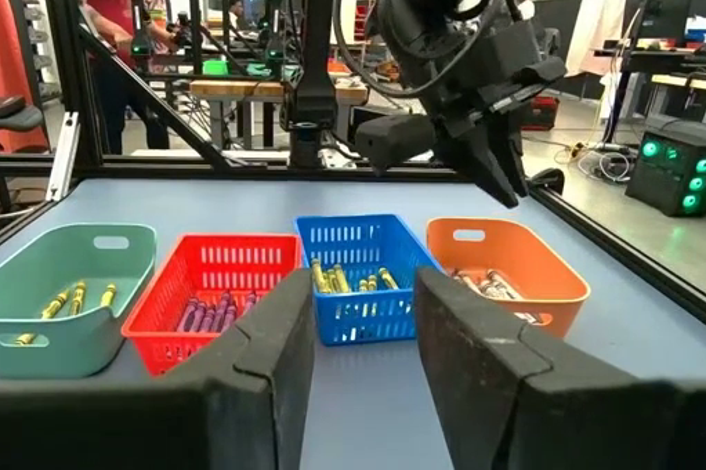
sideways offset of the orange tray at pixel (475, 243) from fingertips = right 15.2 centimeters
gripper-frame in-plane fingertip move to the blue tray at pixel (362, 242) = right 3.4 centimeters / down 13.2 centimeters
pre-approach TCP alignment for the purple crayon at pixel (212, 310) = left 10.6 centimeters / down 15.5 centimeters
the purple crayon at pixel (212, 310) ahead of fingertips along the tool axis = 24.6 centimeters
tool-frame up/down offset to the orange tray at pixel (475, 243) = down 13.1 centimeters
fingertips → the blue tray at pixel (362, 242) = 37.1 centimeters
